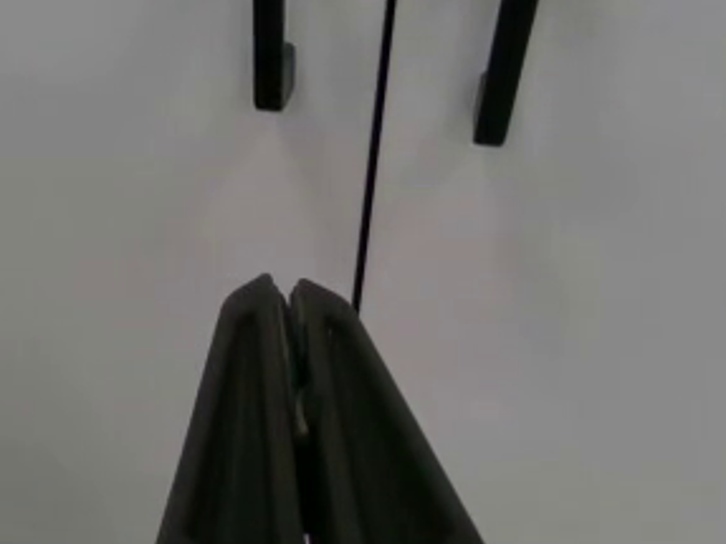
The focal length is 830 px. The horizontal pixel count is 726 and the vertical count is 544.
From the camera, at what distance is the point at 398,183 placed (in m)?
0.34

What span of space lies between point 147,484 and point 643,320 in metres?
0.29

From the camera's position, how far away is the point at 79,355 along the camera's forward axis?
424mm

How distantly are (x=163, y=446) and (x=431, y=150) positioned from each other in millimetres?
242

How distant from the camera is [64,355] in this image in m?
0.42

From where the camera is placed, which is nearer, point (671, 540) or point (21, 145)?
point (21, 145)

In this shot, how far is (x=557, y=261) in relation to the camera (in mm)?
349

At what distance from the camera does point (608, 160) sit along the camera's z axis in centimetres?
32.0

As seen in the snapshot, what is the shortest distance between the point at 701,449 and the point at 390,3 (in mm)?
250

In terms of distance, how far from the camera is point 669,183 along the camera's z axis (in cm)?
32.3

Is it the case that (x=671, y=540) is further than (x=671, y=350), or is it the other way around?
(x=671, y=540)

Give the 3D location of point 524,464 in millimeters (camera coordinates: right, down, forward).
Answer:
(79, 97, 424)

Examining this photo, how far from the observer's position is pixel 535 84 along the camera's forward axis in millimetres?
306

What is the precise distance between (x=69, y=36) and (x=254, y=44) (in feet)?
0.27

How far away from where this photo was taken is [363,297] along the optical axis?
0.37 m

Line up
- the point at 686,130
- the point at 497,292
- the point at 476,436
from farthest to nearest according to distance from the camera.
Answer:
the point at 476,436 > the point at 497,292 > the point at 686,130

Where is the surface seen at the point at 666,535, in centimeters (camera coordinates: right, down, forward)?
(15.3, 13.5, 44.0)

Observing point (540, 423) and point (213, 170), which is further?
point (540, 423)

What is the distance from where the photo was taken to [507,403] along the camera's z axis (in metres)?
0.40

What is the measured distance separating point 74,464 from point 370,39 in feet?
1.06

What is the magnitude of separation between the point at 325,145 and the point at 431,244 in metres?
0.06

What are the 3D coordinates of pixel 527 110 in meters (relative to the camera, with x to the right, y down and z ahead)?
(0.057, -0.057, 0.312)

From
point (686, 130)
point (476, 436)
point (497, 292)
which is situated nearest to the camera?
point (686, 130)
